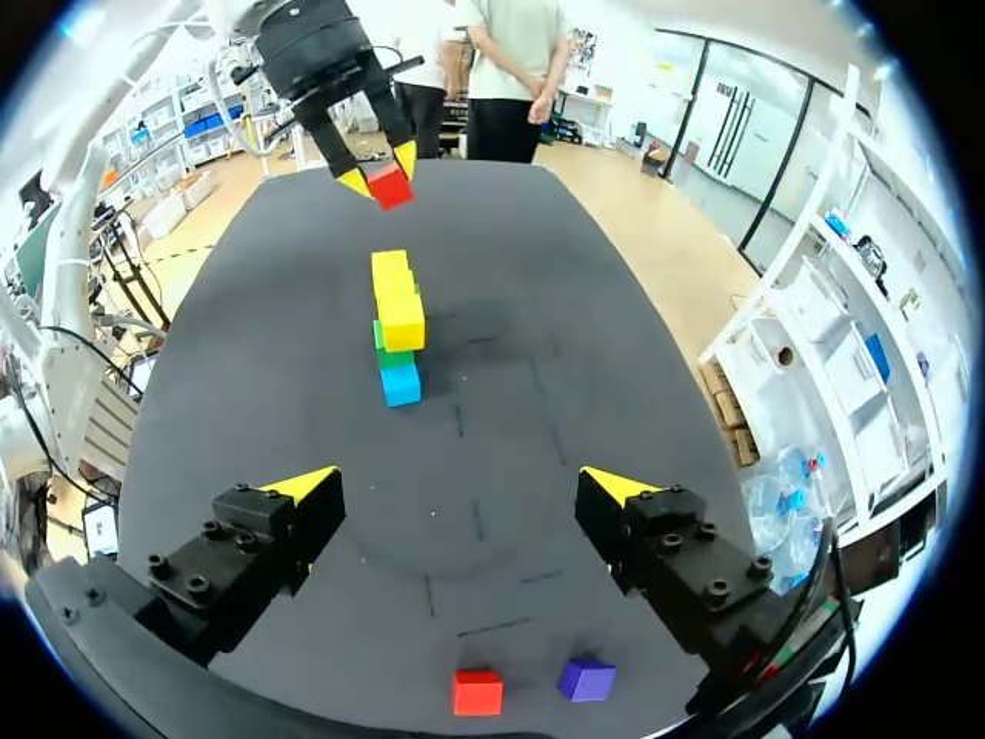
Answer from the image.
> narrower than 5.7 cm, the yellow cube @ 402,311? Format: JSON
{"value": true}
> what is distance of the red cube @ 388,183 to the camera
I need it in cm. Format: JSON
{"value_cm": 23.4}
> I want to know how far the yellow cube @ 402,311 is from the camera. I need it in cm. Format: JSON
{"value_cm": 23.0}
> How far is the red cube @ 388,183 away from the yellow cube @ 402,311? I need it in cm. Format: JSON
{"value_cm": 11.1}
